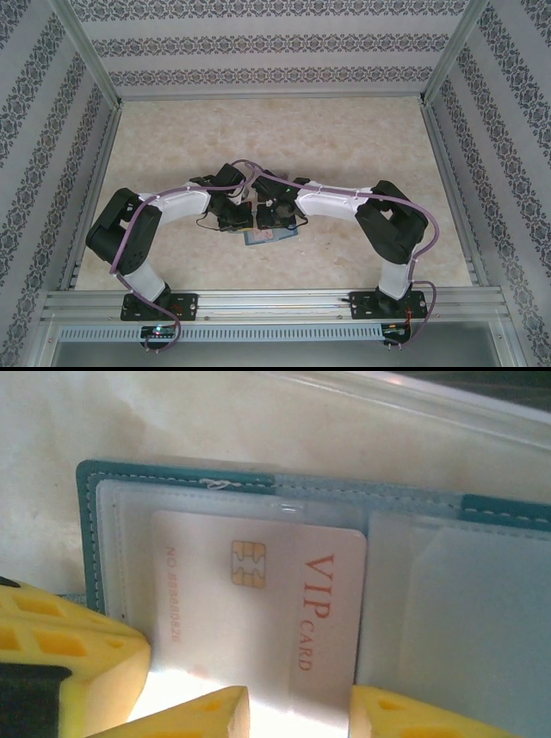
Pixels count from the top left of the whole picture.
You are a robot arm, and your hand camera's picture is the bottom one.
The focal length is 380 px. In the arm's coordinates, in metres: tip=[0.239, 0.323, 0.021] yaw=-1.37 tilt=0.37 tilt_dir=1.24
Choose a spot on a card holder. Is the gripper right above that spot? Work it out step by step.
Card holder: pixel (87, 516)
Going straight down, the gripper lands at: (305, 693)
Offset right in the image ≈ -0.065 m
Offset up in the image ≈ 0.042 m
Image right, in the arm's axes = (cos(yaw), sin(yaw)) = (cos(-1.37), sin(-1.37)) = (0.199, -0.980)
Image up, in the arm's axes = (-sin(yaw), cos(yaw)) = (0.980, 0.199)
Move = offset right * image right + offset up * image up = -0.065 * (0.199, -0.980) + 0.042 * (0.980, 0.199) = (0.028, 0.072) m
Goal = tip + move = (0.239, 0.323) + (0.028, 0.072) = (0.267, 0.395) m
Distance to move = sqrt(0.028^2 + 0.072^2) = 0.077 m
Lined up (within 0.02 m)? 0.077 >= 0.02, so no
